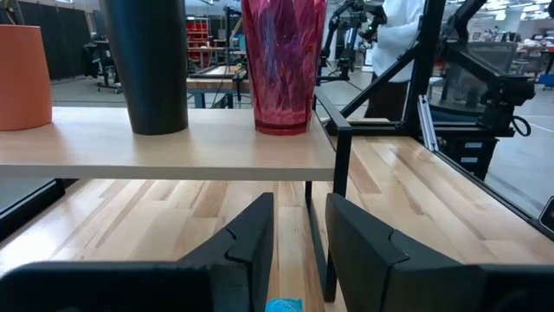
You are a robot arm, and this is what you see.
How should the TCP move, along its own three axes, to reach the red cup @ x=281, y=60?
8mm to the left, then 52mm up, then 179mm forward
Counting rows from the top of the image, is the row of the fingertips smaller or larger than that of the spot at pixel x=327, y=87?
larger
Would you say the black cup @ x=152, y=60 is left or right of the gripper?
left
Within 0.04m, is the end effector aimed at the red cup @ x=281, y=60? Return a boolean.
false
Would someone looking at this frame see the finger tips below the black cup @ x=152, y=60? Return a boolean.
true
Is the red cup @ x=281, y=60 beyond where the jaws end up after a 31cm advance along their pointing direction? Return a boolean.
false
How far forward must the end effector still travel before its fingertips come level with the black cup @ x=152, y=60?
176mm
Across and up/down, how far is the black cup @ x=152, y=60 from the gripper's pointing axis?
127mm to the left, then 53mm up
